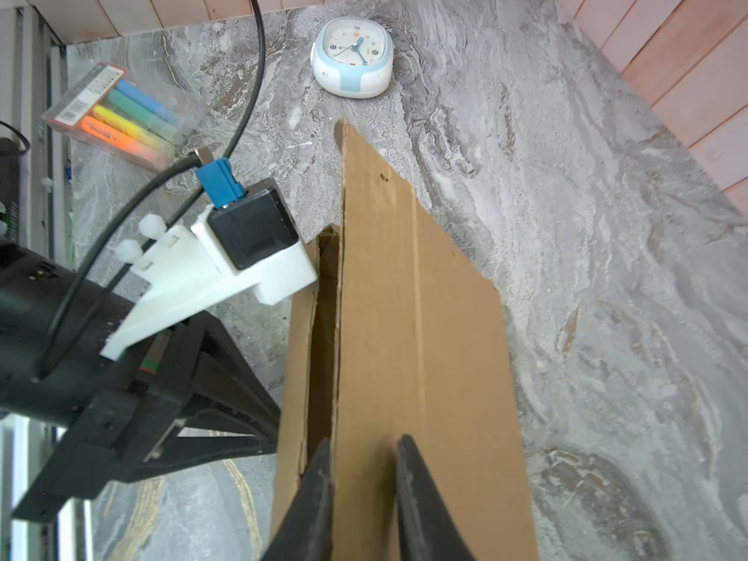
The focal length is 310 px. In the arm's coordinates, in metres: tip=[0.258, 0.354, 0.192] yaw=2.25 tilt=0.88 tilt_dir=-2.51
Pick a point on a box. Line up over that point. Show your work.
Box: pixel (126, 113)
Where the gripper would land: (361, 453)
Gap right in the image: about -0.246 m
Gap up in the image: about 0.297 m
Image right, in the arm's axes = (cos(yaw), sin(yaw)) = (cos(2.25), sin(2.25)) = (-0.628, 0.778)
Image up, in the arm's axes = (-sin(yaw), cos(yaw)) = (-0.778, -0.628)
Move = gap right * image right + gap up * image up = -0.246 * (-0.628, 0.778) + 0.297 * (-0.778, -0.628) = (-0.077, -0.378) m
Target = tip + move = (0.258, 0.354) + (-0.077, -0.378) = (0.181, -0.024) m
Distance to move = sqrt((-0.077)^2 + (-0.378)^2) = 0.386 m
Lined up before the move (within 0.02 m)? 0.386 >= 0.02, so no
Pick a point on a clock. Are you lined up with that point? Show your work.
Clock: pixel (351, 57)
Where the gripper would land: (361, 453)
Gap right in the image: about -0.003 m
Gap up in the image: about 0.371 m
Image right, in the arm's axes = (cos(yaw), sin(yaw)) = (cos(2.25), sin(2.25)) = (-0.628, 0.778)
Image up, in the arm's axes = (-sin(yaw), cos(yaw)) = (-0.778, -0.628)
Move = gap right * image right + gap up * image up = -0.003 * (-0.628, 0.778) + 0.371 * (-0.778, -0.628) = (-0.287, -0.235) m
Target = tip + move = (0.258, 0.354) + (-0.287, -0.235) = (-0.029, 0.119) m
Distance to move = sqrt((-0.287)^2 + (-0.235)^2) = 0.371 m
Lined up (within 0.02 m)? 0.371 >= 0.02, so no
